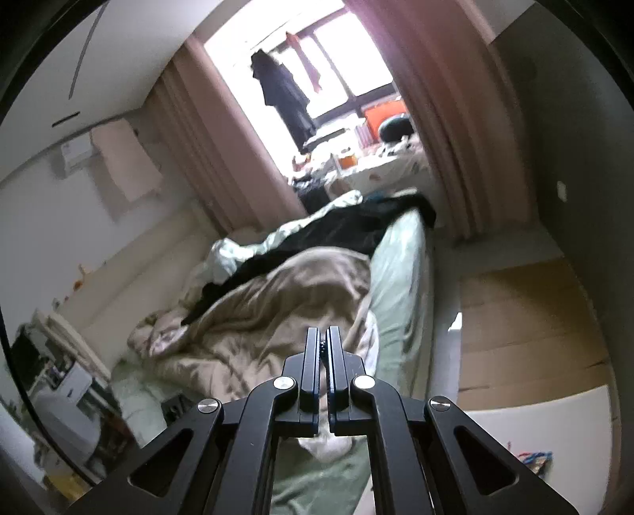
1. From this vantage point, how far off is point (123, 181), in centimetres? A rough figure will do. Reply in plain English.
Close to 142 cm.
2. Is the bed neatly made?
No, it's messy
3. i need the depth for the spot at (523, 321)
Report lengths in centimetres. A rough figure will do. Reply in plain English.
It's about 75 cm away.
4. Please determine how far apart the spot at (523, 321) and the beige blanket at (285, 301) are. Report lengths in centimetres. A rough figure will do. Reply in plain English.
Estimated: 96 cm.
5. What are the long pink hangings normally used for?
Covering the window and blocking light
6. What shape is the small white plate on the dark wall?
Rectangular
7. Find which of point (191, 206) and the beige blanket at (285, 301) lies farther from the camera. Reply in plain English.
Farther: point (191, 206)
